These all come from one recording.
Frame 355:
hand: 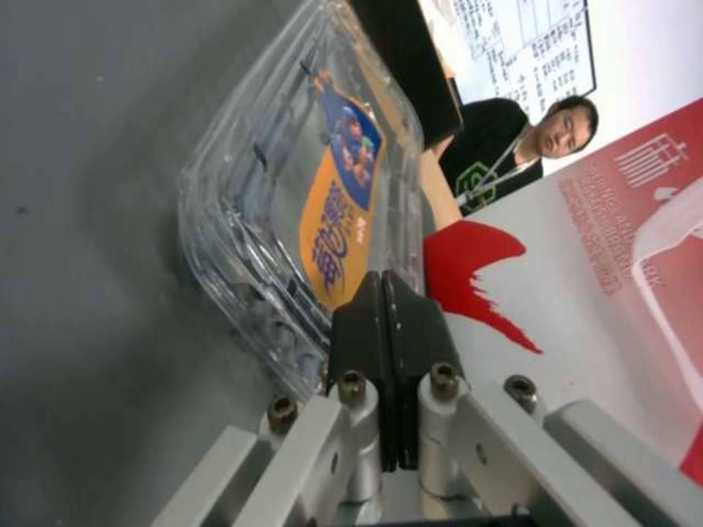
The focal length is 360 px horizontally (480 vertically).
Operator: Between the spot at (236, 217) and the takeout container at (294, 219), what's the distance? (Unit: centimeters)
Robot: 2.8
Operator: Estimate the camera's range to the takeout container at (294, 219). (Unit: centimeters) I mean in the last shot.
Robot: 15.5
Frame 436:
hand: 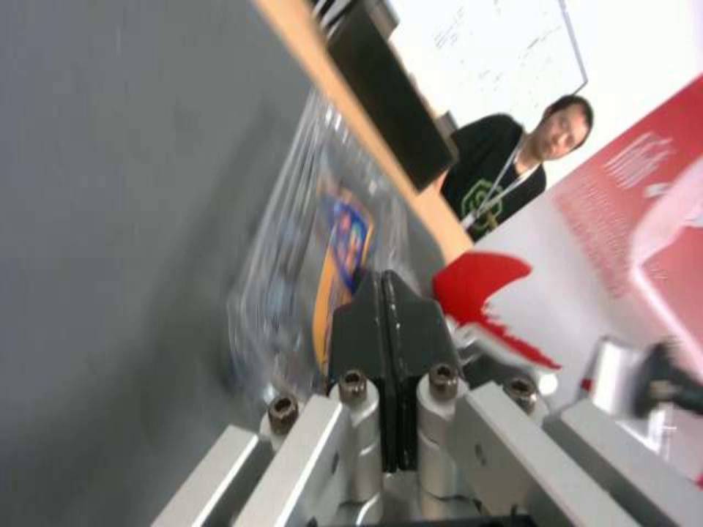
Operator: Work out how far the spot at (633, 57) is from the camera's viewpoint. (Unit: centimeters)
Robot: 246.3
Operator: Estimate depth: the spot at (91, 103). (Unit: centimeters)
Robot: 14.2
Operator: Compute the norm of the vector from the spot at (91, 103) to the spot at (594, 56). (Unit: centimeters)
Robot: 310.1
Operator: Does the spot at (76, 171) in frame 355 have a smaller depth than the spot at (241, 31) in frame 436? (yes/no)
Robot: yes
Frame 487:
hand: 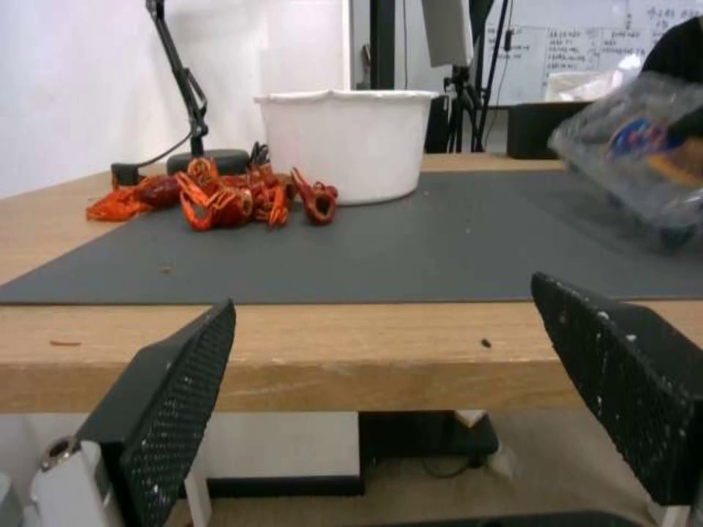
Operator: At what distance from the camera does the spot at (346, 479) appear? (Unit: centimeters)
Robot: 105.1
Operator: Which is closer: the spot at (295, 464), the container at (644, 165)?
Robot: container at (644, 165)
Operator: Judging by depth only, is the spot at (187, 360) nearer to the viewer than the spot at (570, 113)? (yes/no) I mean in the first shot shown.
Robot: yes
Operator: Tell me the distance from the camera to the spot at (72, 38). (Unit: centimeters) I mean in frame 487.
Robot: 74.3
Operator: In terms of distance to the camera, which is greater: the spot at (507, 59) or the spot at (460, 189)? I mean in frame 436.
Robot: spot at (507, 59)
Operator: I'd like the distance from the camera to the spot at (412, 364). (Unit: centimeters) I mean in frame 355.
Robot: 10.1
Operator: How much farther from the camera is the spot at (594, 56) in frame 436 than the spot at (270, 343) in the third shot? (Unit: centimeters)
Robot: 226.6
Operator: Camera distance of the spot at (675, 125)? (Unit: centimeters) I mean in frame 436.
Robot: 29.2
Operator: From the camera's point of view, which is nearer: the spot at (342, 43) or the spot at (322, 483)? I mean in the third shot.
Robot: spot at (342, 43)
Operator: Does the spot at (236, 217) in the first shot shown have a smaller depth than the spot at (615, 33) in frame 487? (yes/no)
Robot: yes
